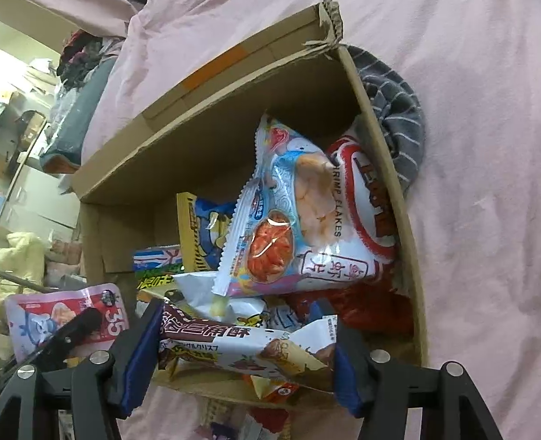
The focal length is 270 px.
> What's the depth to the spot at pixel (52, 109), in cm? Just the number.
73.0
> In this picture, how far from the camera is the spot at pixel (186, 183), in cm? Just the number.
27.0
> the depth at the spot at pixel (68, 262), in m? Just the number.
1.807
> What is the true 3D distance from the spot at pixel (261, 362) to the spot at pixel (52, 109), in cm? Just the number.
114.6
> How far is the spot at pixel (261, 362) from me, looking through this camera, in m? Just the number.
0.089
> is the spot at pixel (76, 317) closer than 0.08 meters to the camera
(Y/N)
N
